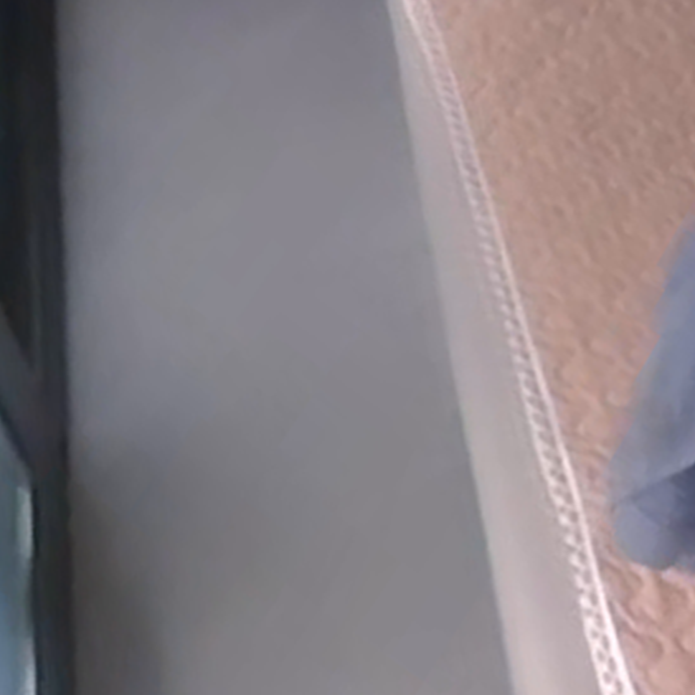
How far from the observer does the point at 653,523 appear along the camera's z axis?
0.590 meters

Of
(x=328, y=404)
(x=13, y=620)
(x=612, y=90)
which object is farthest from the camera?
(x=328, y=404)

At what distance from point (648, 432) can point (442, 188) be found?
2.068ft

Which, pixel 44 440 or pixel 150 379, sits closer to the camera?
pixel 44 440

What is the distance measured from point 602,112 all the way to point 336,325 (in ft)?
1.539

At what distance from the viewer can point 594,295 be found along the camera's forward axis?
1071 millimetres

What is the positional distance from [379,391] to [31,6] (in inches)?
26.12

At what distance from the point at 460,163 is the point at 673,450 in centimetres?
63.0

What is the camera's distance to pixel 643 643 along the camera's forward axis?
3.082 ft

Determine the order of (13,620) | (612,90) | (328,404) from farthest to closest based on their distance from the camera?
(328,404), (13,620), (612,90)

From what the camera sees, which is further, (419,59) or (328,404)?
(328,404)

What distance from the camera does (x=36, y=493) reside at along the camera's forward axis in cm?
140.7

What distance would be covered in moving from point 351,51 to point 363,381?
366 millimetres

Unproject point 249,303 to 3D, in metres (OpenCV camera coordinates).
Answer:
(-0.095, -0.044, 1.568)

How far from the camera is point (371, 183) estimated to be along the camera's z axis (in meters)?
1.569

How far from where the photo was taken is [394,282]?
61.11 inches

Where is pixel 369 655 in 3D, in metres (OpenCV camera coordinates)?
(0.021, 0.274, 1.429)

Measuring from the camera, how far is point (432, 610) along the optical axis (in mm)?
1433

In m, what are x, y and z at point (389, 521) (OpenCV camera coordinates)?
(0.040, 0.161, 1.478)

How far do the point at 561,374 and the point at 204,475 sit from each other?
563mm

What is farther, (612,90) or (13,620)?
(13,620)

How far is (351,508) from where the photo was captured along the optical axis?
1.491 meters

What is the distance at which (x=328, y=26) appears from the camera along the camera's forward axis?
5.605ft
